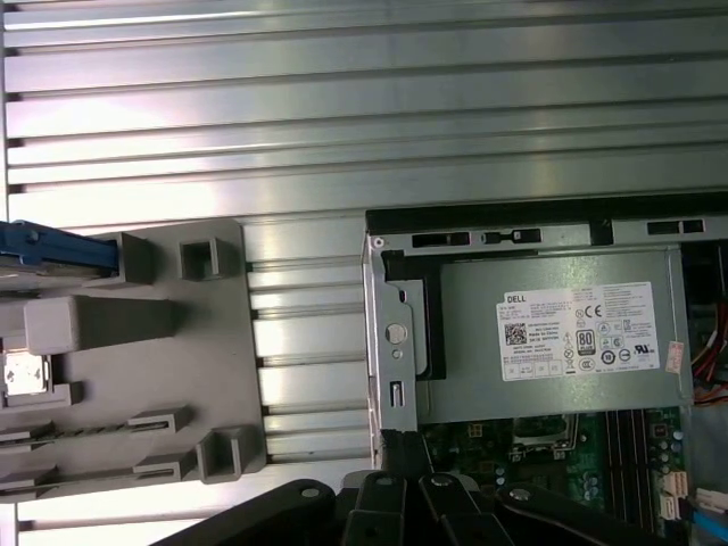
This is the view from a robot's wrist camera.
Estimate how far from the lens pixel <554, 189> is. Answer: 38.0 centimeters.
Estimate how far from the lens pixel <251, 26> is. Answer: 38.3 centimeters.
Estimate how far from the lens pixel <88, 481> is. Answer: 35.4 centimeters.
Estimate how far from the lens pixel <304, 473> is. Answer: 36.8 centimeters.
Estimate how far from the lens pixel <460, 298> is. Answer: 21.7 centimeters.
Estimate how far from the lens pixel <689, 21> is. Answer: 39.0 centimeters.
